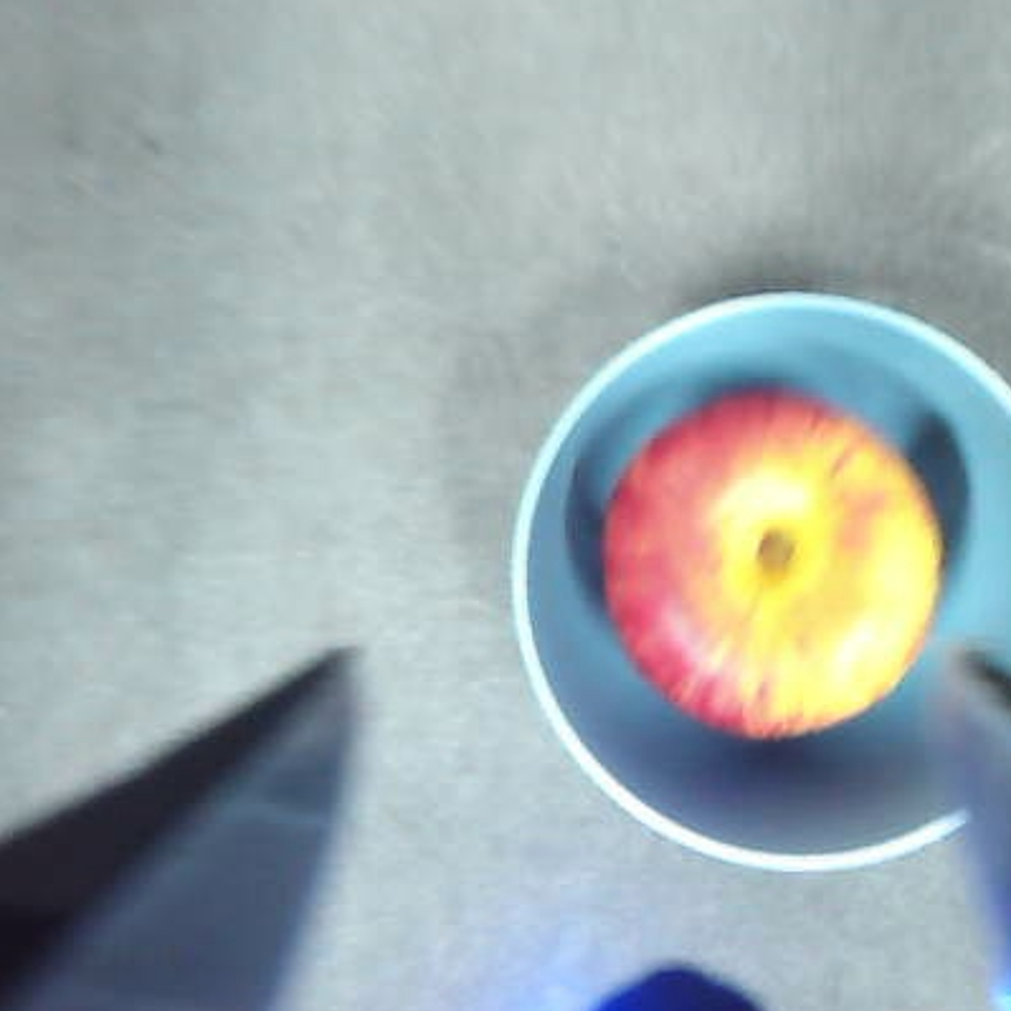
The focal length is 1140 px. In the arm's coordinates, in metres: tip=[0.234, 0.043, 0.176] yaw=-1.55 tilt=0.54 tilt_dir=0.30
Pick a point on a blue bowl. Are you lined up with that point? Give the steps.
Blue bowl: at (847, 794)
Spot straight below the gripper: (738, 655)
Error right in the image ≈ 0.021 m
Error up in the image ≈ -0.030 m
Image right, in the arm's axes = (cos(yaw), sin(yaw)) = (cos(-1.55), sin(-1.55)) = (0.021, -1.000)
Image up, in the arm's axes = (-sin(yaw), cos(yaw)) = (1.000, 0.021)
Move = error right × image right + error up × image up = 0.021 × (0.021, -1.000) + (-0.030) × (1.000, 0.021) = (-0.030, -0.022) m
Target = tip + move = (0.234, 0.043) + (-0.030, -0.022) = (0.204, 0.021) m
Length of the move = √((-0.030)² + (-0.022)²) = 0.037 m
Lined up (within 0.02 m)? 0.037 ≥ 0.02, so no
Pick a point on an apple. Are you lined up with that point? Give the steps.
Apple: at (774, 546)
Spot straight below the gripper: (738, 655)
Error right in the image ≈ 0.006 m
Error up in the image ≈ 0.023 m
Image right, in the arm's axes = (cos(yaw), sin(yaw)) = (cos(-1.55), sin(-1.55)) = (0.021, -1.000)
Image up, in the arm's axes = (-sin(yaw), cos(yaw)) = (1.000, 0.021)
Move = error right × image right + error up × image up = 0.006 × (0.021, -1.000) + 0.023 × (1.000, 0.021) = (0.023, -0.006) m
Target = tip + move = (0.234, 0.043) + (0.023, -0.006) = (0.257, 0.037) m
Length of the move = √(0.023² + (-0.006)²) = 0.024 m
Lined up (within 0.02 m)? 0.024 ≥ 0.02, so no
